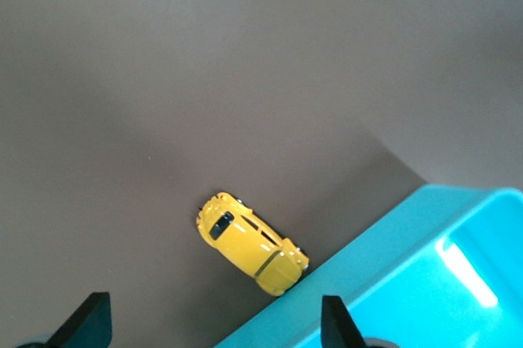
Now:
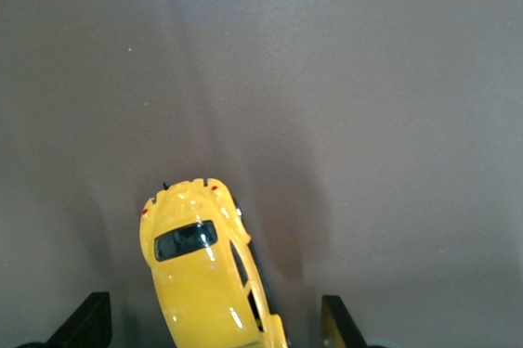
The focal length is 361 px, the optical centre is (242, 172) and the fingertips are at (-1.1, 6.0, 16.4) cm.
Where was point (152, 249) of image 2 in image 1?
[210, 237]
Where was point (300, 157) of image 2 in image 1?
[253, 159]
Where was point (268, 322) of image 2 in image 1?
[282, 242]
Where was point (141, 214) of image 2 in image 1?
[197, 226]
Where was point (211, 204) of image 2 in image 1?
[224, 204]
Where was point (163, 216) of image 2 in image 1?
[207, 222]
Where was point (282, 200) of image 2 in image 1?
[258, 184]
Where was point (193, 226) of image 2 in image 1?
[222, 218]
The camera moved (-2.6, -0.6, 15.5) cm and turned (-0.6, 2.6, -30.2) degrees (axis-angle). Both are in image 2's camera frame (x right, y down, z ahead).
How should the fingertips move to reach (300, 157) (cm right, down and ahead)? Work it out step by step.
Same point in image 1: (253, 159)
Lens distortion: small
Corrected for the turn = (253, 159) rotated by (0.6, -2.6, 30.2) degrees = (243, 158)
Parallax in x = 243 - 300 = -57 px
Pixels from centre = 243 - 242 = 1 px
Depth = (focal length × move right - pixels from centre × move ahead) / parallax = (361 × (-2.6) - 1 × 15.5) / (-57) = (-938.6 - 15.5) / (-57) = -954.1 / (-57) = 16.7 cm
Right of the camera = (x - centre x) × depth / focal length = (300 - 242) × 16.7 / 361 = 2.7 cm
Down from the camera = (y - centre y) × depth / focal length = (157 - 172) × 16.7 / 361 = -0.7 cm
Offset = (right, down, depth) - fingertips = (2.7, -0.7, 16.7) - (-1.1, 6.0, 16.4) = (3.8, -6.7, 0.3) cm
Between the fingers? no
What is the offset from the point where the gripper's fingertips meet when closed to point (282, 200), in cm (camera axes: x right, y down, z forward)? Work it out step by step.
Same point in image 1: (258, 184)
Lens distortion: small
Corrected for the turn = (258, 184) rotated by (0.6, -2.6, 30.2) degrees = (235, 183)
Parallax in x = 235 - 282 = -47 px
Pixels from centre = 235 - 242 = -7 px
Depth = (focal length × move right - pixels from centre × move ahead) / parallax = (361 × (-2.6) - (-7) × 15.5) / (-47) = (-938.6 - (-108.5)) / (-47) = -830.1 / (-47) = 17.7 cm
Right of the camera = (x - centre x) × depth / focal length = (282 - 242) × 17.7 / 361 = 2.0 cm
Down from the camera = (y - centre y) × depth / focal length = (200 - 172) × 17.7 / 361 = 1.4 cm
Offset = (right, down, depth) - fingertips = (2.0, 1.4, 17.7) - (-1.1, 6.0, 16.4) = (3.1, -4.6, 1.3) cm
Between the fingers? no
